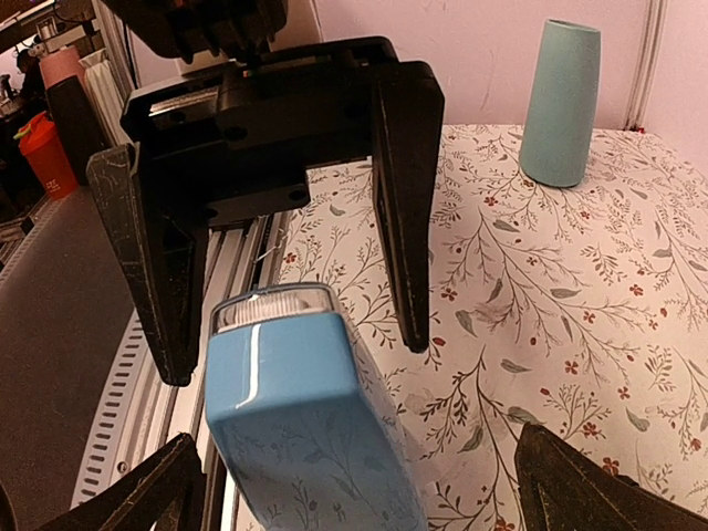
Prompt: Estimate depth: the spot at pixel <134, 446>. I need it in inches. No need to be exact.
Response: 10

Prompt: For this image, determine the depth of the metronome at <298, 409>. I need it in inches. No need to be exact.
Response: 3

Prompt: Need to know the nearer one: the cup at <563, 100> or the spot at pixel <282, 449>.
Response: spot at pixel <282, 449>

